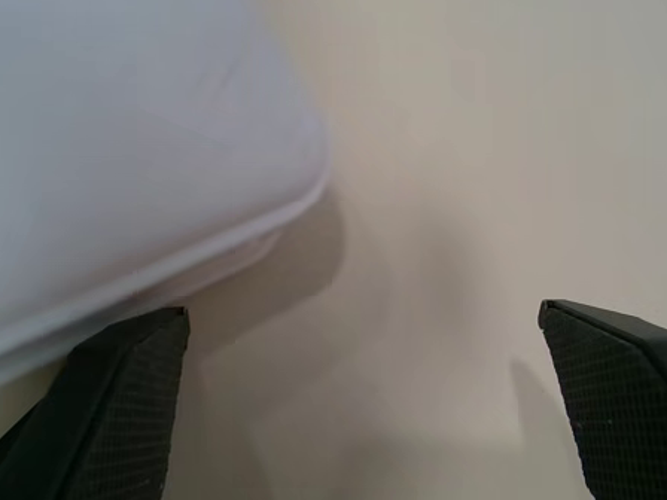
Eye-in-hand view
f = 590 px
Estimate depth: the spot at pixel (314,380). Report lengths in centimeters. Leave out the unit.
10.8

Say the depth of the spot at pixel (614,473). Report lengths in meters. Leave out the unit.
0.078

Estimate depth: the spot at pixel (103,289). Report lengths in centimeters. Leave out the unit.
8.1

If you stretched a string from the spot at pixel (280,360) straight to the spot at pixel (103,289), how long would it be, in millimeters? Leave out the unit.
36

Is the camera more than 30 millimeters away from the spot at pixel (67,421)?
yes

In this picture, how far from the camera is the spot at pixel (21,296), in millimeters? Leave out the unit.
75

